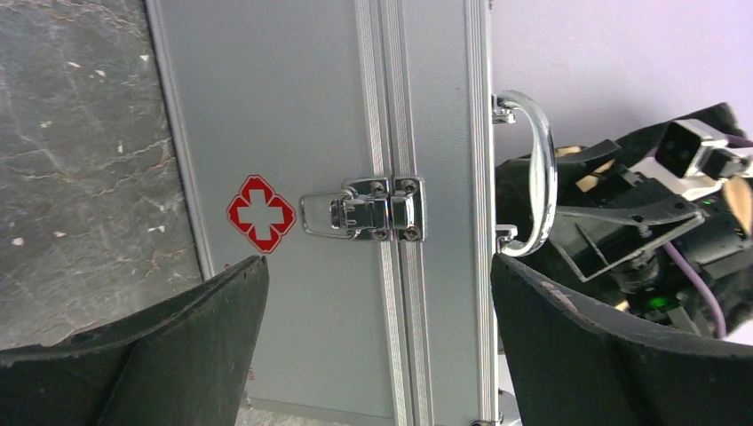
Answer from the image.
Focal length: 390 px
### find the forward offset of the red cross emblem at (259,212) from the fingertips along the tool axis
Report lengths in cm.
4.4cm

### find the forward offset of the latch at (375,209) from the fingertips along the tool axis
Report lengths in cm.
3.0cm

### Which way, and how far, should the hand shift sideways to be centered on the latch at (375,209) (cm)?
Left by 0.1cm

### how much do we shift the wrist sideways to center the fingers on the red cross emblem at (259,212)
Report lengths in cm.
Left by 6.0cm

